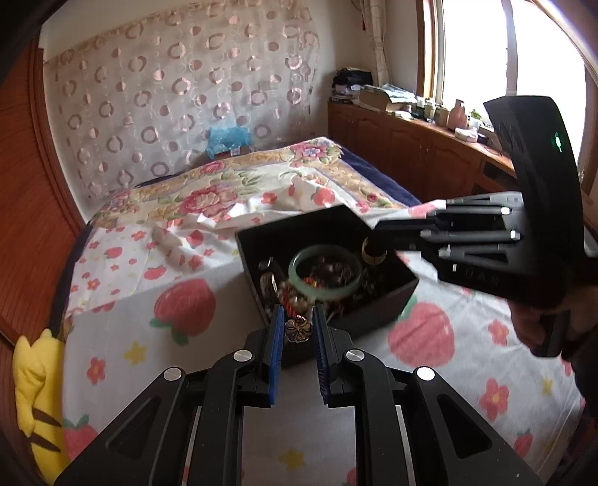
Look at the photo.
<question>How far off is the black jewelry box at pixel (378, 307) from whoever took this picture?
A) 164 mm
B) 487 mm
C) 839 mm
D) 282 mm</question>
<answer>A</answer>
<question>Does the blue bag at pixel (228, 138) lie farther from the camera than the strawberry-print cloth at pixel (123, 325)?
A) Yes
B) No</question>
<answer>A</answer>
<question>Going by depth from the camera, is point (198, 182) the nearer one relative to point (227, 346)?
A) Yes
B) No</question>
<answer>B</answer>
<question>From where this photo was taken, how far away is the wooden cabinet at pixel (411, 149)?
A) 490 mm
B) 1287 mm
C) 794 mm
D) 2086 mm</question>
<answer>B</answer>
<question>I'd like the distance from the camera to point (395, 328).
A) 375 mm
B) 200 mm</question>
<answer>B</answer>
